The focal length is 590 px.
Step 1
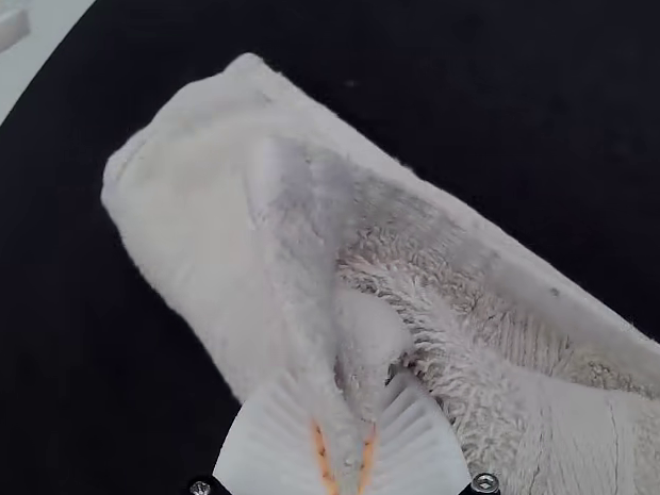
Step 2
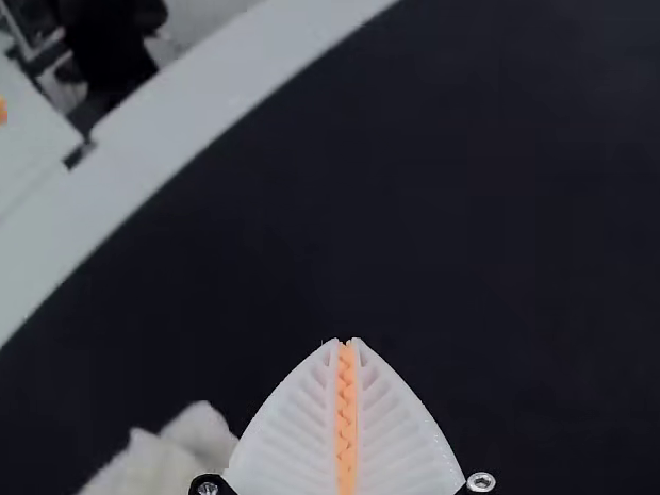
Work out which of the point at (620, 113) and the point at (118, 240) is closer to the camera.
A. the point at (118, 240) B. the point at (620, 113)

B

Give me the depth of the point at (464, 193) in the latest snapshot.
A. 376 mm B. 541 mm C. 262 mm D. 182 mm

A

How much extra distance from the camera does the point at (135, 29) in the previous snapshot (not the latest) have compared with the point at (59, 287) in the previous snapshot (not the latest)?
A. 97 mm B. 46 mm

B

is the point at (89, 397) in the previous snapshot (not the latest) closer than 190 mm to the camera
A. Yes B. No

B

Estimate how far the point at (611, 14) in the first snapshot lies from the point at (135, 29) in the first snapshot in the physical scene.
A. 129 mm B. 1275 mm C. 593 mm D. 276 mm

D

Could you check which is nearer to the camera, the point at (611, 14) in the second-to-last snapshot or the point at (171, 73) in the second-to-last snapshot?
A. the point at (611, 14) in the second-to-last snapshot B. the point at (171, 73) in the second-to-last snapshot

A

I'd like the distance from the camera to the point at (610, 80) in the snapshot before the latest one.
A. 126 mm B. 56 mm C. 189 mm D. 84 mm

C

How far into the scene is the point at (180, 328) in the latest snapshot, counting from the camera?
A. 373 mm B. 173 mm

A

